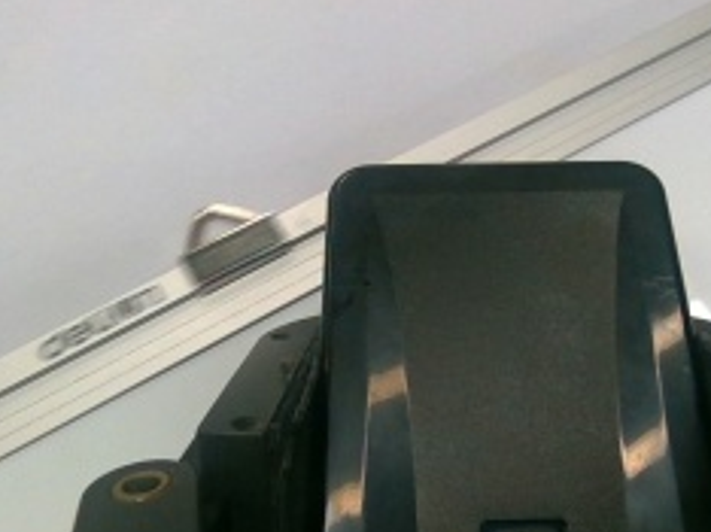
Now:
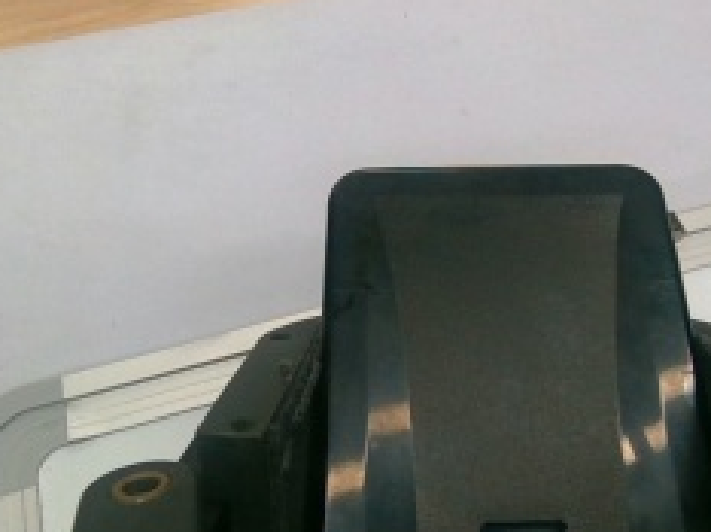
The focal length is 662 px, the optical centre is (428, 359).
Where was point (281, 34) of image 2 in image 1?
out of view
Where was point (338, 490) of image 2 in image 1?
moved
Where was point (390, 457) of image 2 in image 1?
moved
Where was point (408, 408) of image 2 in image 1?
moved
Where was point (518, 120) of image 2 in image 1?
out of view
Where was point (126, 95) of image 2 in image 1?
out of view
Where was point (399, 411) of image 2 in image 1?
moved
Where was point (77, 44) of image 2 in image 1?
out of view
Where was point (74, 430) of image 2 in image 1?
out of view
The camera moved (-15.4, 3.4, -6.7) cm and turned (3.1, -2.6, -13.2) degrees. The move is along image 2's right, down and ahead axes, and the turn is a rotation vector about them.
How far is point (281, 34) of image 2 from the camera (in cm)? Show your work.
In image 1: out of view, so can't triangulate
Depth by eye ≈ 22.8 cm
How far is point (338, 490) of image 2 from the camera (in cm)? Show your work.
In image 1: it moved, so can't triangulate
Depth by eye ≈ 6.9 cm
